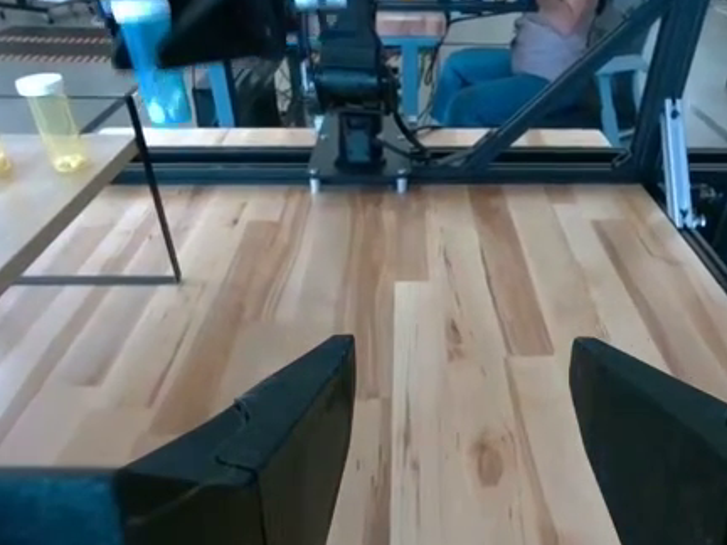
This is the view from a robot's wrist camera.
How far does the spot at x=318, y=0 lie from the point of view of this shot? Answer: 0.317 m
Give the depth of the spot at x=0, y=264 relative to the camera. Answer: 0.312 m
In this image, which is closer: the spot at x=695, y=522 or the spot at x=239, y=263? Answer: The spot at x=695, y=522
How far back from the lens is the spot at x=342, y=155? Answer: 0.682 m
Depth comparison between the spot at x=271, y=115 and the spot at x=581, y=157: which is farther? Answer: The spot at x=271, y=115
